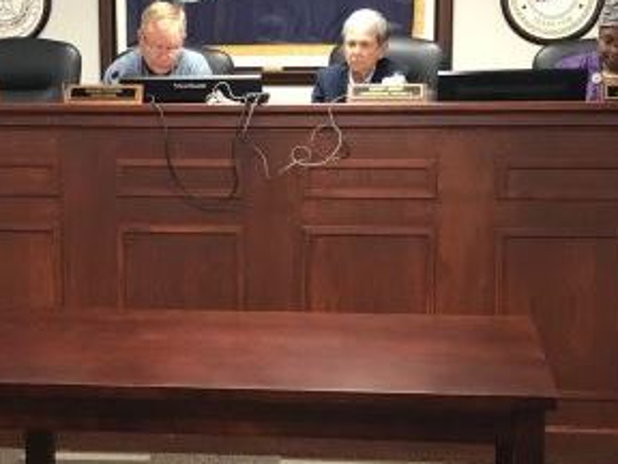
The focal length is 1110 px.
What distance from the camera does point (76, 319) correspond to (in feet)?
7.45

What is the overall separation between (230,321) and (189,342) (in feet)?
0.70

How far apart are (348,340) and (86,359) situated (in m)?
0.49

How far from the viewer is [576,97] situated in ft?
11.0

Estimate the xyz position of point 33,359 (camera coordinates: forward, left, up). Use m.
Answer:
(1.91, 0.48, -0.22)

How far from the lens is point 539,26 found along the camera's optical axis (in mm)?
5684

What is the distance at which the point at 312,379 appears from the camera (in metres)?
1.80

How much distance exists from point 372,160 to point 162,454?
3.63ft

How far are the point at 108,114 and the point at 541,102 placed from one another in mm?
1275

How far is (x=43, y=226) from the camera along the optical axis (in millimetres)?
3360

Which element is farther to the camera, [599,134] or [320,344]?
[599,134]

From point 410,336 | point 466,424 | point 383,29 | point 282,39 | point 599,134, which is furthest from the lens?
point 282,39

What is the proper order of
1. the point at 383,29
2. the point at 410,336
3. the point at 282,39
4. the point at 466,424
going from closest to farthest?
the point at 466,424, the point at 410,336, the point at 383,29, the point at 282,39

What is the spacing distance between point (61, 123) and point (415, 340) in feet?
5.33

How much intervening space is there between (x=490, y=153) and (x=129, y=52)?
188 centimetres

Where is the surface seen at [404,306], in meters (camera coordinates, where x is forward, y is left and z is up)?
(3.32, -0.28, -0.22)

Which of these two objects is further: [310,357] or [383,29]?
[383,29]

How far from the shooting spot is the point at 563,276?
328 cm

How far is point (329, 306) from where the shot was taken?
334 centimetres

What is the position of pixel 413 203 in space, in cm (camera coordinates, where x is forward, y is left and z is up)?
(329, -30, 9)

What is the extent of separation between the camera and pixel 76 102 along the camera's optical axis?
340cm

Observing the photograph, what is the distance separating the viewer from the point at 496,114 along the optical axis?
3.22 meters

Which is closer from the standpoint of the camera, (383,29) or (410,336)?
(410,336)
